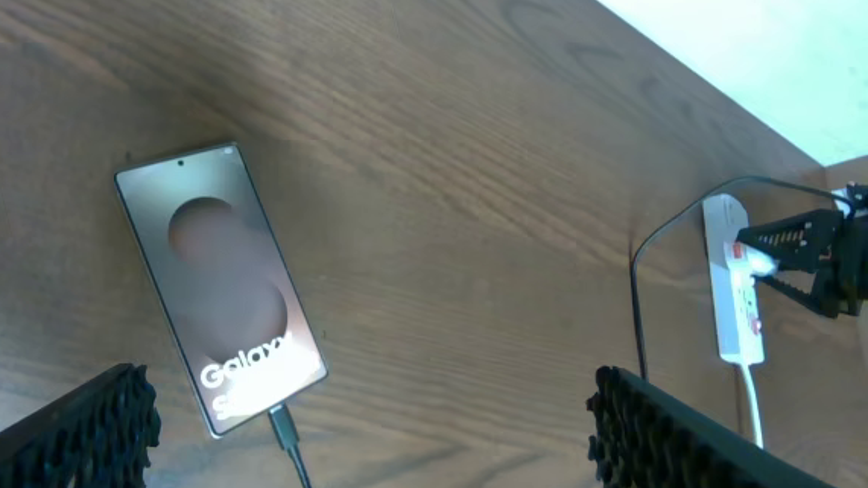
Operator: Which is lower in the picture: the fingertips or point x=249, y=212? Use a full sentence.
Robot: The fingertips are lower in the picture.
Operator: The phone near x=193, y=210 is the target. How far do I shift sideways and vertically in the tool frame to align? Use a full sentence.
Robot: It's 0.114m to the left and 0.052m down in the gripper's frame.
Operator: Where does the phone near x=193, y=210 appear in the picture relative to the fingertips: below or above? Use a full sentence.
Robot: The phone near x=193, y=210 appears above the fingertips in the picture.
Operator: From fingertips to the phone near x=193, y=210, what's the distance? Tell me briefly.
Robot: About 0.232m.
